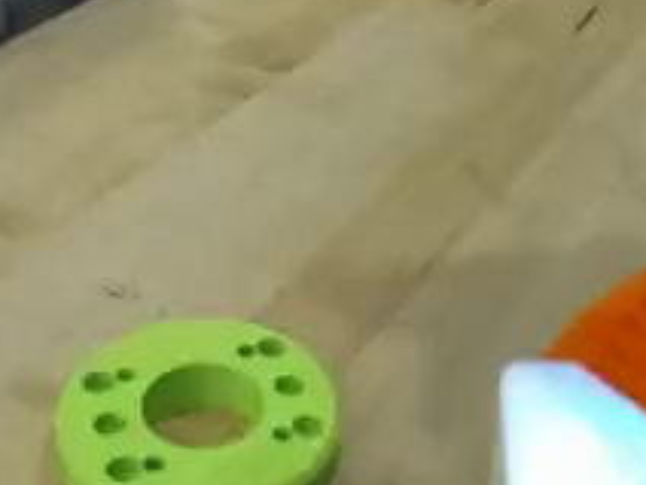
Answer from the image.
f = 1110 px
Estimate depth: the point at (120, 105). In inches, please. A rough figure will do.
21 inches
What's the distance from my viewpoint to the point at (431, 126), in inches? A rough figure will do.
21 inches
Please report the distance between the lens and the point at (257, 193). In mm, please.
478 millimetres
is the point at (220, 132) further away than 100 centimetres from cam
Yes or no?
No
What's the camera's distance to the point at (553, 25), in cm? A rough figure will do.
63 centimetres
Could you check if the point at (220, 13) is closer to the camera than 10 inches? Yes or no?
No
